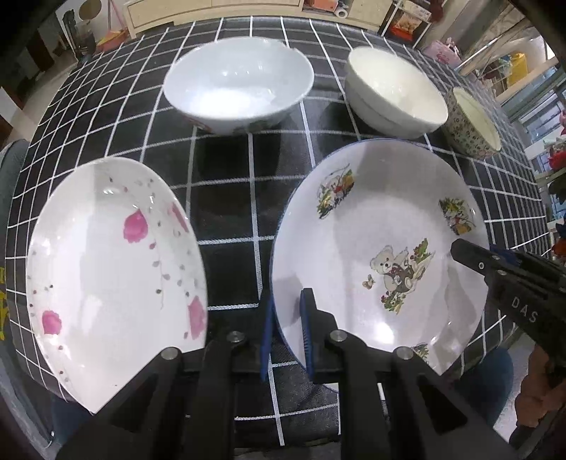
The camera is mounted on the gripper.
> distance from camera to the flower plate at (106, 269)?
around 0.126 m
> Not the pixel distance, the real one: how far is the spot at pixel (297, 294) from the flower plate at (106, 269)?
around 0.149 m
> farther from camera: the spot at pixel (263, 139) than the spot at pixel (317, 178)? Answer yes or no.
yes
> Determine whether the spot at pixel (425, 236) is located at a distance greater than 0.08 m from the camera. Answer yes or no.
yes
> If I'm looking through this camera, how far away is the spot at pixel (169, 258)?
around 0.125 m
> Please identify which of the spot at pixel (297, 294) and the spot at pixel (237, 378) is nearest the camera.
the spot at pixel (237, 378)
> From the camera, how far is the spot at pixel (130, 343)?
around 0.119 m
